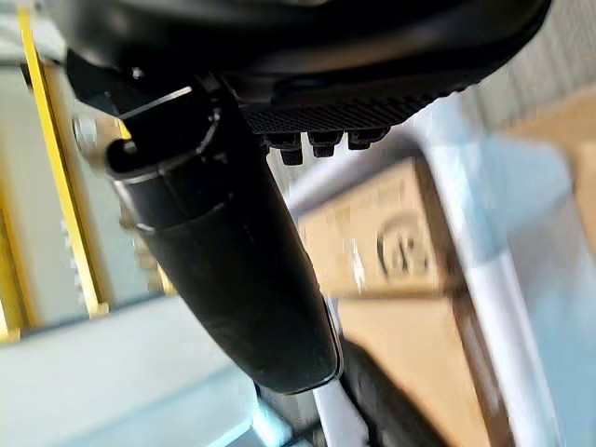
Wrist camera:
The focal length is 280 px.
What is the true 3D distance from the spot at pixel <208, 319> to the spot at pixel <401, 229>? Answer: 28.8 centimeters
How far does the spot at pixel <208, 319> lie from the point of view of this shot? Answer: 7.0 centimeters
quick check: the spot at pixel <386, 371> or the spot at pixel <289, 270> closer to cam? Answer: The spot at pixel <289, 270>
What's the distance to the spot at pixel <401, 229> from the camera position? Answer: 32.0 centimeters
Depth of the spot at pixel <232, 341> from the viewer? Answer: 7.4 centimeters
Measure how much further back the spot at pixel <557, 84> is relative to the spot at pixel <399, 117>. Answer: 41.7 centimeters
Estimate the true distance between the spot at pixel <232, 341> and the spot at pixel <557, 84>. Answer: 69.8 centimeters
